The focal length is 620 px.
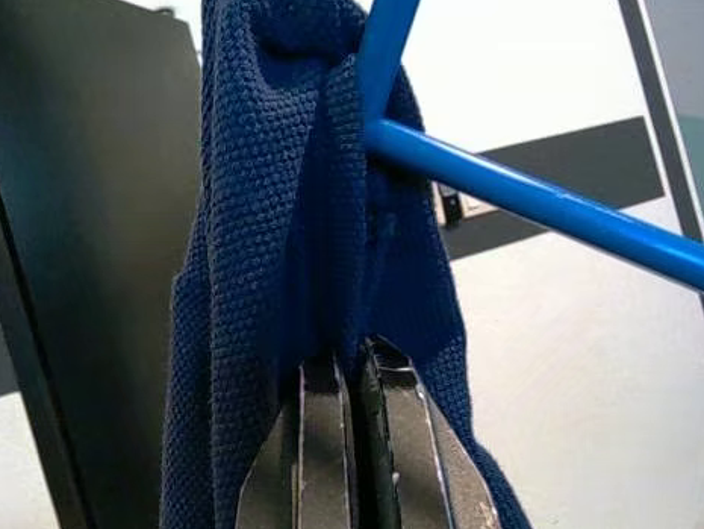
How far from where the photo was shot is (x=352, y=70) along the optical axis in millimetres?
106

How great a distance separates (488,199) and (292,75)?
3.9 cm

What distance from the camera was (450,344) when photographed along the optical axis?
117mm

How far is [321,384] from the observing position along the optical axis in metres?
0.089

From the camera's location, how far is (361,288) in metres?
0.103

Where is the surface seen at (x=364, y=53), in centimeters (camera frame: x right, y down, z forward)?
(0.2, -3.7, 10.9)

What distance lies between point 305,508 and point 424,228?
65mm

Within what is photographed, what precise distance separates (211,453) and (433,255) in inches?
2.21

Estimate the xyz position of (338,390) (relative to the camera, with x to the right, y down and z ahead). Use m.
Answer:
(-0.002, 0.018, 0.088)

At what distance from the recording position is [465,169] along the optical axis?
105 millimetres

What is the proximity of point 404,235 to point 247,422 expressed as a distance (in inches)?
1.92

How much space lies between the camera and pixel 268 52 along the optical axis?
103 millimetres

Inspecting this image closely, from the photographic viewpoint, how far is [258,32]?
102 millimetres

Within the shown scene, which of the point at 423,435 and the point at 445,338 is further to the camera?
the point at 445,338

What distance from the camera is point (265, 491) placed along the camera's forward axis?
2.81 inches

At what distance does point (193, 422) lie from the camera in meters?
0.099

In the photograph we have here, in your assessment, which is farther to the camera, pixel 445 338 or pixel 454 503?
pixel 445 338

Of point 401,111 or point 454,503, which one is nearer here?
point 454,503

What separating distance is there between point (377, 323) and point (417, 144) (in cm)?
3.3

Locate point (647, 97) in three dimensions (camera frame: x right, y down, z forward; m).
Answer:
(0.628, -0.355, 1.350)

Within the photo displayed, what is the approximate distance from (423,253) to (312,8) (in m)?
0.049
